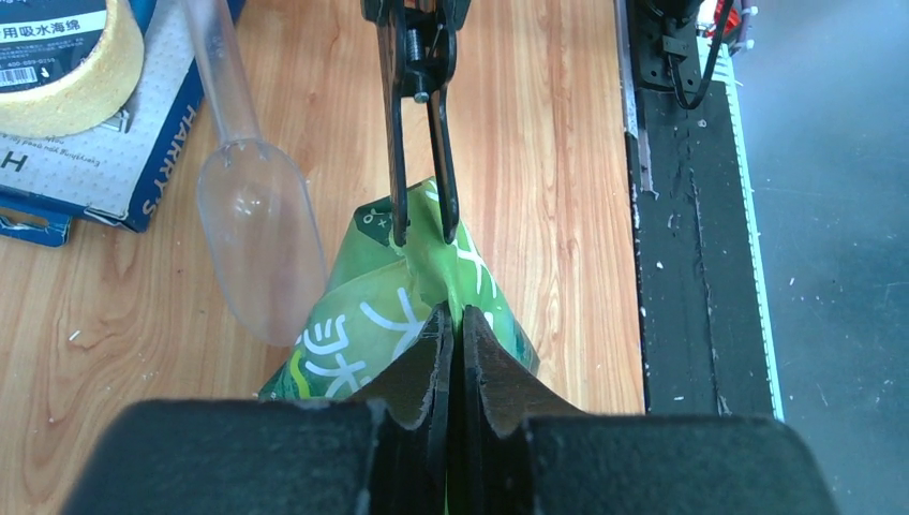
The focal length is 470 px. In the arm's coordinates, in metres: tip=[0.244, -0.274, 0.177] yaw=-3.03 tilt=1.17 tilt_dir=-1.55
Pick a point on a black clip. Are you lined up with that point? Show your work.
Black clip: at (418, 48)
Spot straight below the gripper: (400, 354)
Gap right in the image ≈ -0.022 m (measured parallel to the ground, though from here the point appears right of the landing spot)
Gap up in the image ≈ 0.064 m
Image right, in the arm's axes = (cos(yaw), sin(yaw)) = (cos(-3.03), sin(-3.03)) = (-0.994, -0.111)
Image up, in the arm's axes = (-sin(yaw), cos(yaw)) = (0.111, -0.994)
Move = gap right * image right + gap up * image up = -0.022 * (-0.994, -0.111) + 0.064 * (0.111, -0.994) = (0.029, -0.061) m
Target = tip + move = (0.244, -0.274) + (0.029, -0.061) = (0.273, -0.335) m
Length of the move = sqrt(0.029^2 + (-0.061)^2) = 0.068 m
Lined up (within 0.02 m)? 0.068 >= 0.02, so no
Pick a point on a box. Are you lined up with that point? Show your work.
Box: at (89, 176)
Spot straight below the gripper: (400, 354)
Gap right in the image ≈ -0.178 m
Gap up in the image ≈ 0.086 m
Image right, in the arm's axes = (cos(yaw), sin(yaw)) = (cos(-3.03), sin(-3.03)) = (-0.994, -0.111)
Image up, in the arm's axes = (-sin(yaw), cos(yaw)) = (0.111, -0.994)
Move = gap right * image right + gap up * image up = -0.178 * (-0.994, -0.111) + 0.086 * (0.111, -0.994) = (0.186, -0.066) m
Target = tip + move = (0.244, -0.274) + (0.186, -0.066) = (0.430, -0.340) m
Length of the move = sqrt(0.186^2 + (-0.066)^2) = 0.197 m
Lined up (within 0.02 m)? 0.197 >= 0.02, so no
